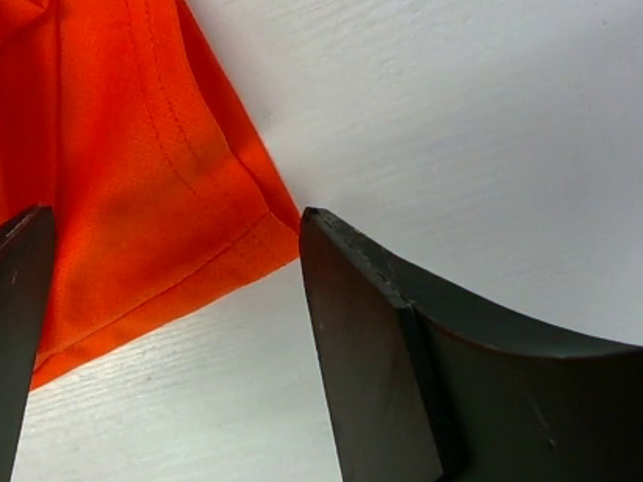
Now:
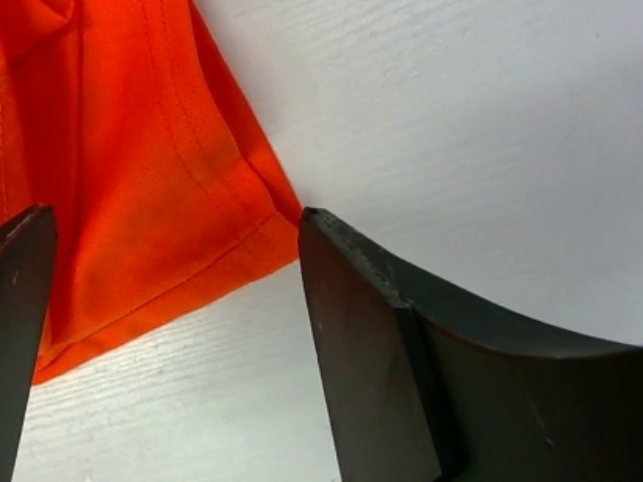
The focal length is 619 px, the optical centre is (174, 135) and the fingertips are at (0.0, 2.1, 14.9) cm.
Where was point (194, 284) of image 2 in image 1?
[183, 289]
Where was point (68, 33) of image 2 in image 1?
[44, 24]
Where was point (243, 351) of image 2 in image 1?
[234, 356]
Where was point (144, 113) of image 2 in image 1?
[128, 110]
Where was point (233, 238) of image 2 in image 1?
[224, 241]
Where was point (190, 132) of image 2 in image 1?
[177, 130]
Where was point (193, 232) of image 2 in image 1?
[181, 235]
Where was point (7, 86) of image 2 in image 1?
out of view
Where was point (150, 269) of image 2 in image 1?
[137, 275]
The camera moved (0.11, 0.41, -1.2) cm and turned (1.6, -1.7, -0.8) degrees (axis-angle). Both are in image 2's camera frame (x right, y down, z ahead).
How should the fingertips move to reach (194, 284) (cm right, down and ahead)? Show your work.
Match in image 1: (183, 289)
Lens distortion: small
With the camera's turn undone = (183, 289) rotated by (-1.6, 1.7, 0.8) degrees = (199, 308)
Parallax in y = 308 - 284 = 24 px
Pixels from centre = 308 - 135 = 173 px
Depth = (focal length * move down - pixels from centre * move ahead) / parallax = (619 * 0.41 - 173 * (-1.2)) / 24 = (253.79 - (-207.6)) / 24 = 461.39 / 24 = 19.2 cm
Right of the camera = (x - centre x) * depth / focal length = (194 - 174) * 19.2 / 619 = 0.6 cm
Down from the camera = (y - centre y) * depth / focal length = (284 - 135) * 19.2 / 619 = 4.6 cm
Offset = (right, down, depth) - fingertips = (0.6, 4.6, 19.2) - (0.0, 2.1, 14.9) = (0.6, 2.5, 4.3) cm
Between the fingers? no
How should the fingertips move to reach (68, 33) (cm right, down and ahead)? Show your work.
Match in image 1: (44, 24)
Lens distortion: small
With the camera's turn undone = (44, 24) rotated by (-1.6, 1.7, 0.8) degrees = (65, 41)
Parallax in y = 41 - 33 = 8 px, too small to triangulate
Estimated depth: about 19.5 cm
Right of the camera = (x - centre x) * depth / focal length = (68 - 174) * 19.5 / 619 = -3.3 cm
Down from the camera = (y - centre y) * depth / focal length = (33 - 135) * 19.5 / 619 = -3.2 cm
Offset = (right, down, depth) - fingertips = (-3.3, -3.2, 19.5) - (0.0, 2.1, 14.9) = (-3.3, -5.3, 4.6) cm
Between the fingers? no
